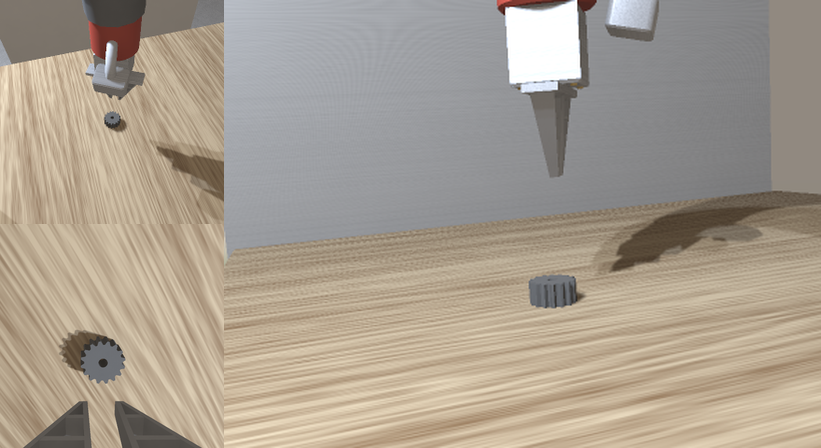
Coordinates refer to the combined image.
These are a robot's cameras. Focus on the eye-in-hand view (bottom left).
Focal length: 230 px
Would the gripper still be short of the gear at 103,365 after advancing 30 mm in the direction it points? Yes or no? yes
